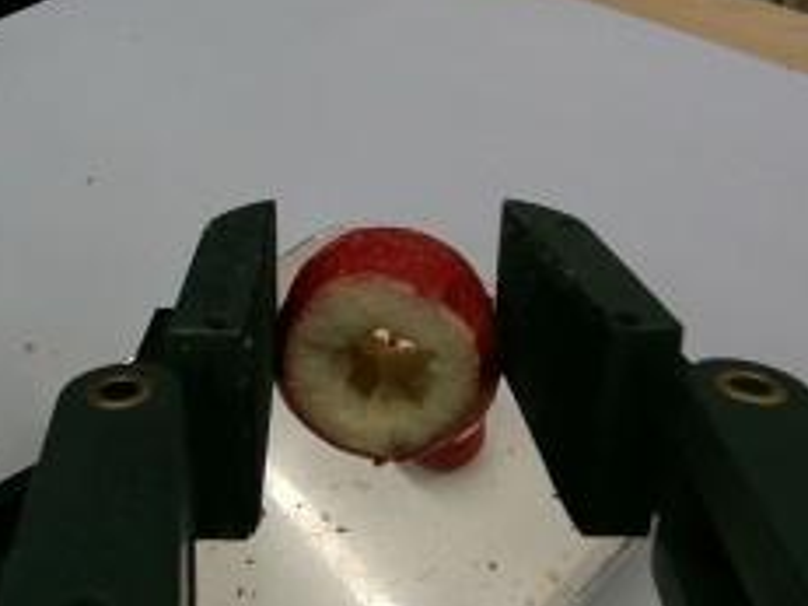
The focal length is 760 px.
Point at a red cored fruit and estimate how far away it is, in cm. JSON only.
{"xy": [390, 362], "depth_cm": 8.4}
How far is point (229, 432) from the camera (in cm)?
7.0
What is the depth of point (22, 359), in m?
0.291
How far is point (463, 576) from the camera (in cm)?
21.0
